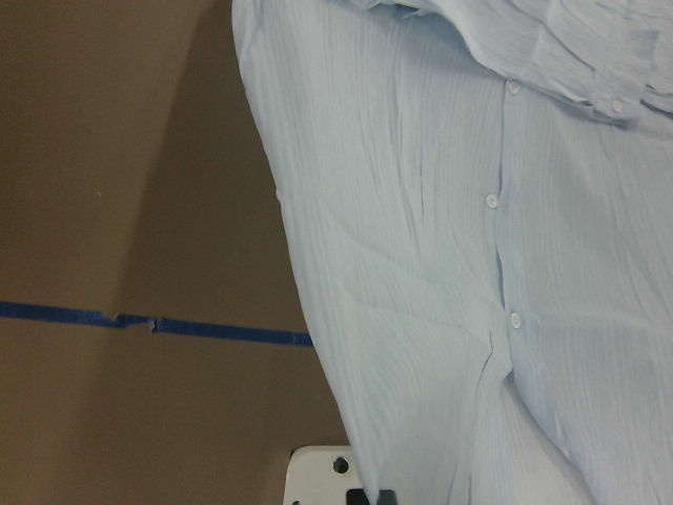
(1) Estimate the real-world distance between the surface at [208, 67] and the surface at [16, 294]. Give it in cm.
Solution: 20.3 centimeters.
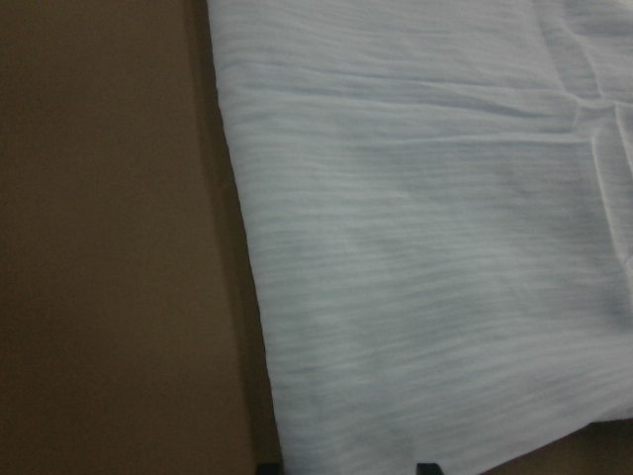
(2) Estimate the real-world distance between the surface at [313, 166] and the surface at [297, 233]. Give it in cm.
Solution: 2.7 centimeters.
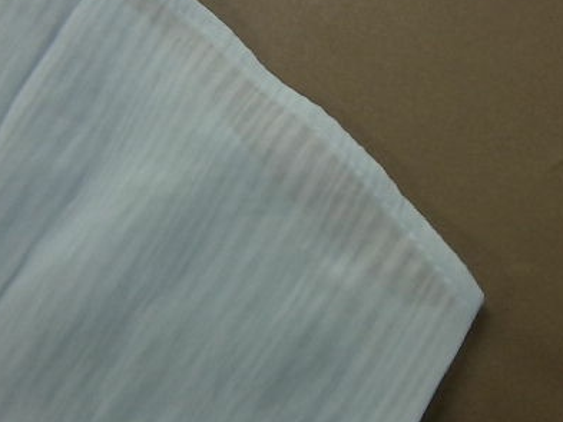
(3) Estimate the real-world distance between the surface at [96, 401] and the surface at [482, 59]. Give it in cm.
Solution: 13.9 centimeters.
